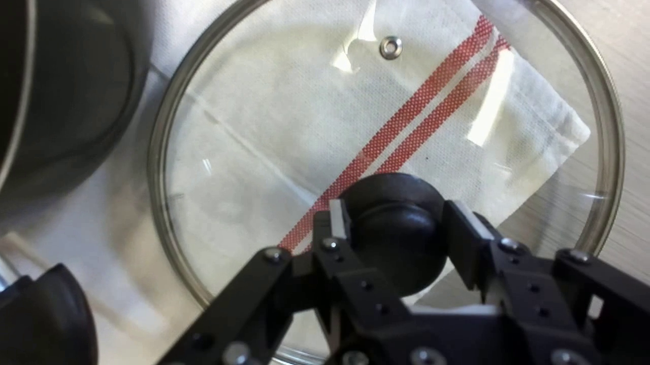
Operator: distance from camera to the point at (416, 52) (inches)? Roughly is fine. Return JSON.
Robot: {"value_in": 8}
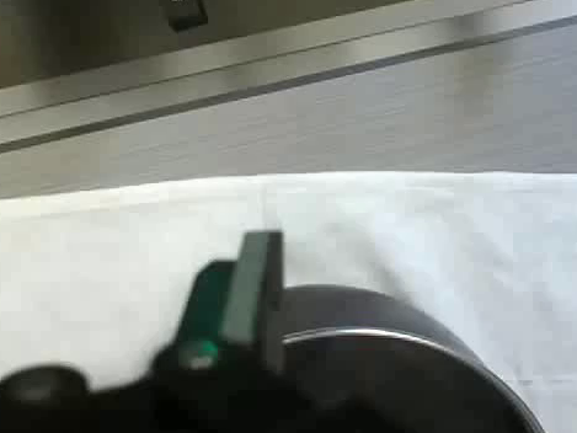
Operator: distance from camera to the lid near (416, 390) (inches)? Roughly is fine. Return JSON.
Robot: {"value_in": 18}
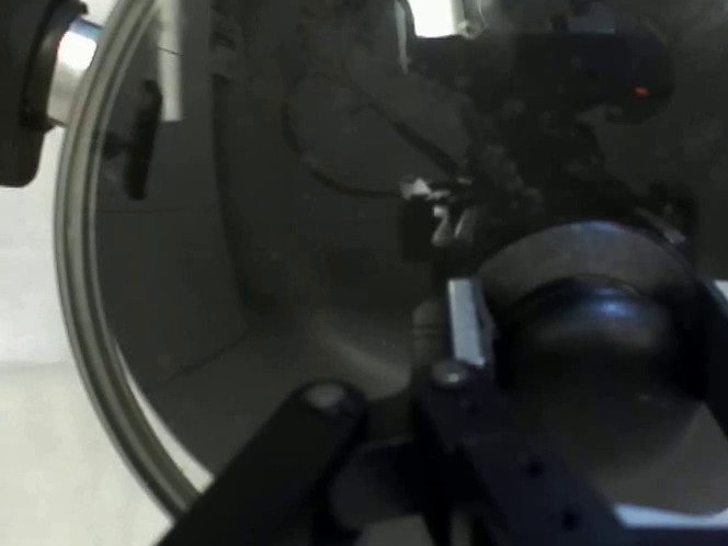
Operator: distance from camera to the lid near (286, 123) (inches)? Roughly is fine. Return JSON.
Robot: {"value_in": 8}
